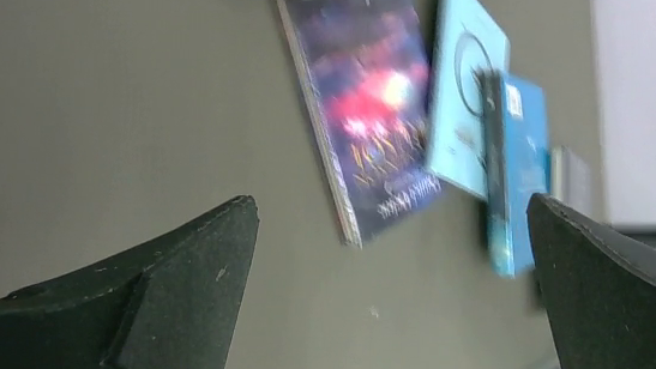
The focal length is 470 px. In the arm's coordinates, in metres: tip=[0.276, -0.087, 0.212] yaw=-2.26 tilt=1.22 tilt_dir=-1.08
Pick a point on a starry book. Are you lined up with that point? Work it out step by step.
Starry book: pixel (369, 114)
Where the gripper would land if it went straight down: (159, 218)
Offset right in the image ≈ 0.157 m
Offset up in the image ≈ 0.091 m
Image right, in the arm's axes = (cos(yaw), sin(yaw)) = (cos(-2.26), sin(-2.26)) = (-0.636, -0.772)
Image up, in the arm's axes = (-sin(yaw), cos(yaw)) = (0.772, -0.636)
Move = offset right × image right + offset up × image up = 0.157 × (-0.636, -0.772) + 0.091 × (0.772, -0.636) = (-0.030, -0.179) m
New position = tip + move = (0.276, -0.087) + (-0.030, -0.179) = (0.246, -0.266) m
Distance to move = √((-0.030)² + (-0.179)²) = 0.181 m
Lined up (within 0.02 m)? 0.181 ≥ 0.02, so no
